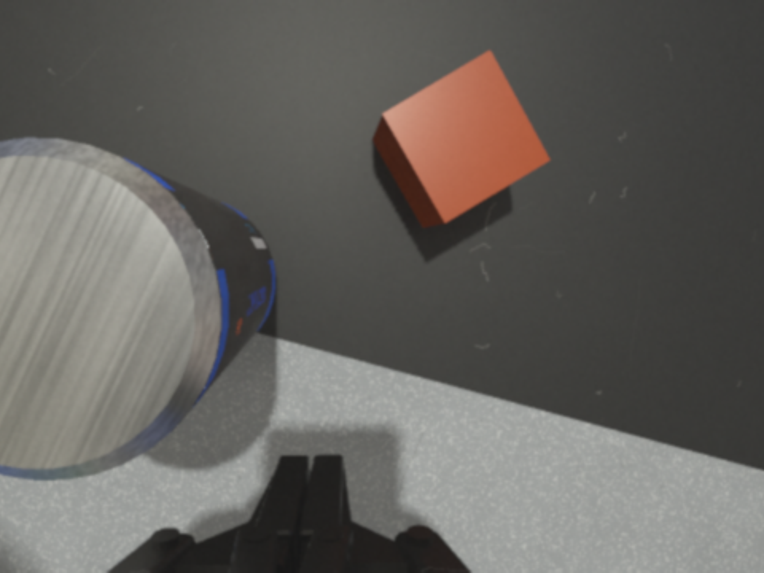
Along the viewing direction, how far away is the cube near (x=459, y=142) in centimetres? No need to be exact. 18 cm
State whether the cube near (x=459, y=142) appears left or right of the gripper. Right
Current distance from fingertips to the spot at pixel (x=686, y=393) in centimetres? No need to be exact. 19 cm
From the wrist camera view, is the can near (x=58, y=306) on the gripper's left side? Yes or no? Yes
if the hand moves 20 cm straight ahead, does it still fall short of the spot at pixel (x=758, y=34)
Yes or no? No
